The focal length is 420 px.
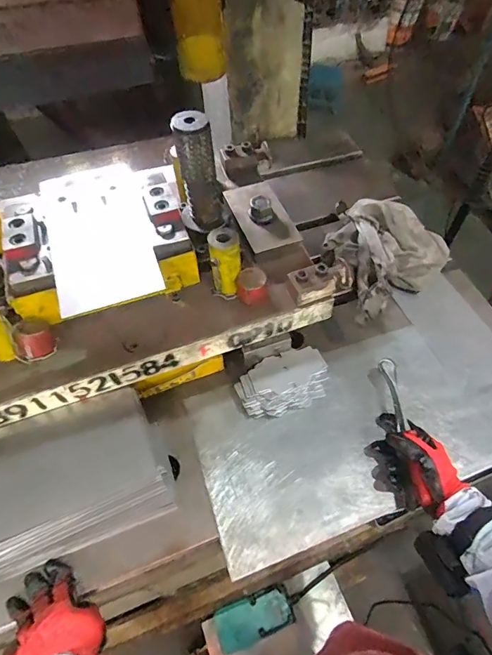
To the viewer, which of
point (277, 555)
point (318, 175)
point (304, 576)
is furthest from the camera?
point (304, 576)

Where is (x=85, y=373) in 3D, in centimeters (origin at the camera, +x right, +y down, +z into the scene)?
(-20.7, 5.9, 56.9)

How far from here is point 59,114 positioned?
5.950 feet

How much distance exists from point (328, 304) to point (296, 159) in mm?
610

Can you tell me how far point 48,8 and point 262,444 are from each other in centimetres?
54.0

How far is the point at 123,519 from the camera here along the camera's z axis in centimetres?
56.8

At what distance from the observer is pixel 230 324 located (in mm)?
601

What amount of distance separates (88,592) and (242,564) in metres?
0.19

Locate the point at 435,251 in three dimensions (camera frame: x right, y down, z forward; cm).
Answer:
(36.8, -14.8, 78.4)

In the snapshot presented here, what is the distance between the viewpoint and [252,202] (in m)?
0.66

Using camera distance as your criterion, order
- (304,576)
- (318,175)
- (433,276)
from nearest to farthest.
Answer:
1. (433,276)
2. (318,175)
3. (304,576)

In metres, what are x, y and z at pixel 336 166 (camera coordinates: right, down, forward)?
(0.217, -0.384, 0.983)

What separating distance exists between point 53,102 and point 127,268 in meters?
1.61

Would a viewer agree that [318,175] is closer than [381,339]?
No

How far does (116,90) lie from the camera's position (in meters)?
1.75

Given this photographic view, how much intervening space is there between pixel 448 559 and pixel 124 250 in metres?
0.55

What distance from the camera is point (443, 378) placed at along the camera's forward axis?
67.8cm

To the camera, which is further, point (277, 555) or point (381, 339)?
point (381, 339)

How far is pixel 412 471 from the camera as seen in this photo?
53.1cm

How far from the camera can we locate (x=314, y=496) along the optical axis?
58.3 cm

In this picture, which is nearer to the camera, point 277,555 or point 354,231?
point 277,555

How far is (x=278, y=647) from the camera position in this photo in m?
1.17

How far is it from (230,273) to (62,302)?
0.21 meters
